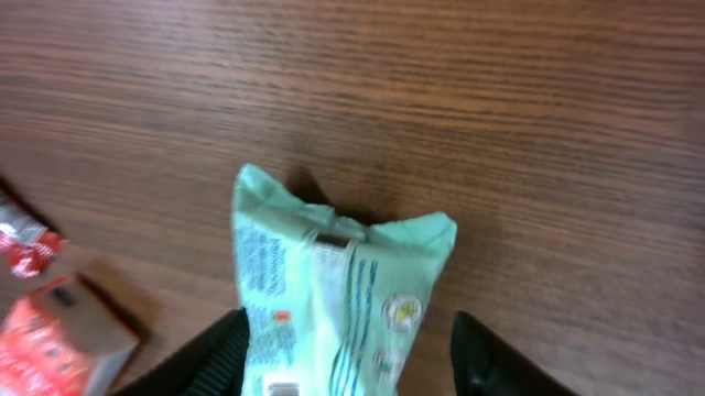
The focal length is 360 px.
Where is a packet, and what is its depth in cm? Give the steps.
Pixel: (336, 276)
Edge pixels: (237, 277), (419, 323)
Span in pixels = sqrt((419 - 237)^2 + (323 - 277)^2) = 188 px
Physical span ≈ 6.1 cm
Distance = focal length * physical span / span in pixels = 360 * 6.1 / 188 = 11.7 cm
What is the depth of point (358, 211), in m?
0.143
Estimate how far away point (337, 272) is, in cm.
10.8
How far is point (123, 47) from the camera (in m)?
0.150
